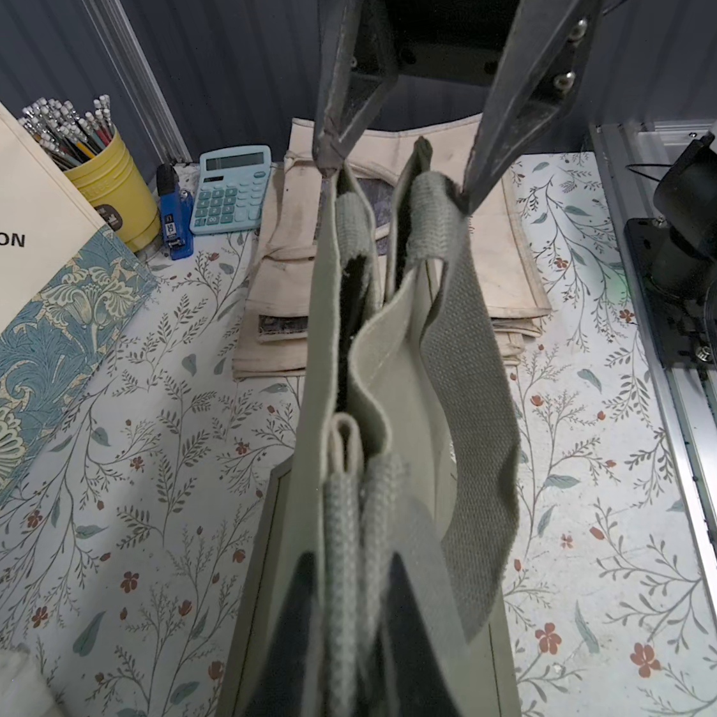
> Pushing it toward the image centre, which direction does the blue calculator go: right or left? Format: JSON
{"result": "right"}
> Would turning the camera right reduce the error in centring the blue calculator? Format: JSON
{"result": "no"}
